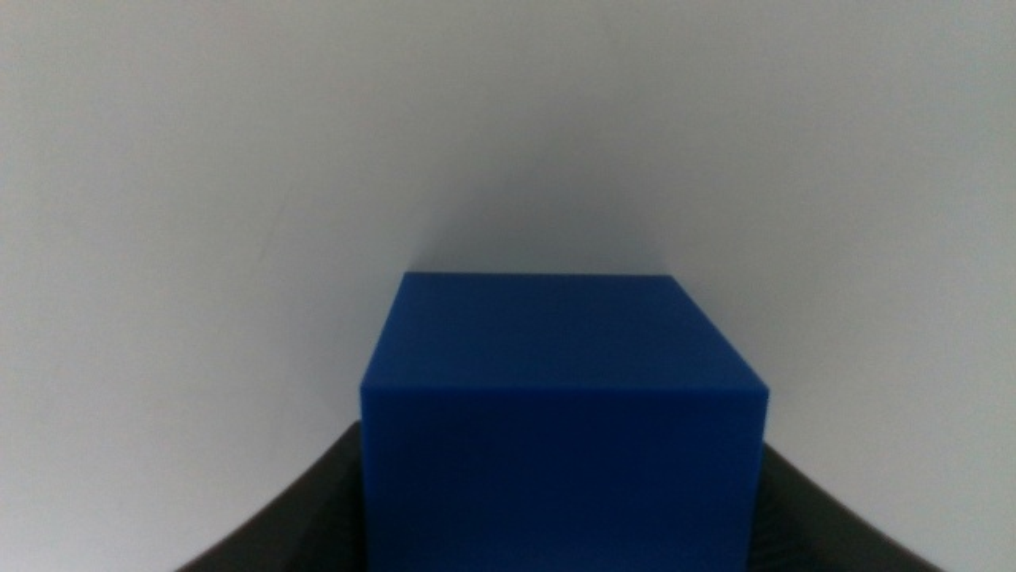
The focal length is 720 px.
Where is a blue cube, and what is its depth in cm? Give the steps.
Location: (562, 396)
Endpoints: (362, 422), (762, 422)
Span in the image = 762 - 362 = 400 px
Actual span ≈ 5.4 cm
Depth = focal length * actual span / span in the image = 720 * 5.4 / 400 = 9.7 cm
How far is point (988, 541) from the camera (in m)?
0.171
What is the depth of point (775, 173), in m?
0.142
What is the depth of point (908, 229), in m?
0.144
